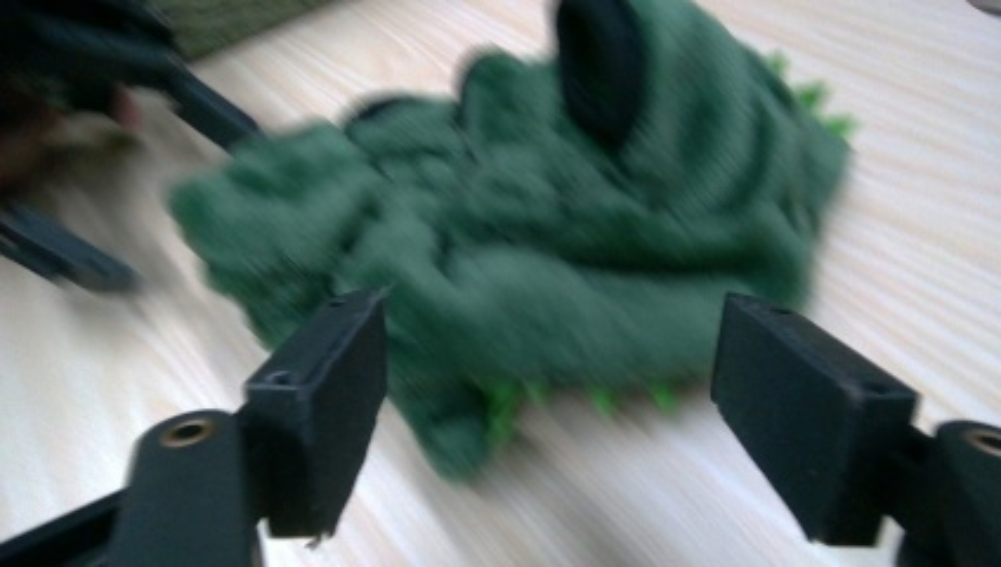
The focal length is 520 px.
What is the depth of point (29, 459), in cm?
17.5
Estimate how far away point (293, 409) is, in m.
0.06
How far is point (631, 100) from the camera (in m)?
0.16
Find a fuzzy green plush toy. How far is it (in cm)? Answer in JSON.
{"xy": [558, 206], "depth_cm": 16.1}
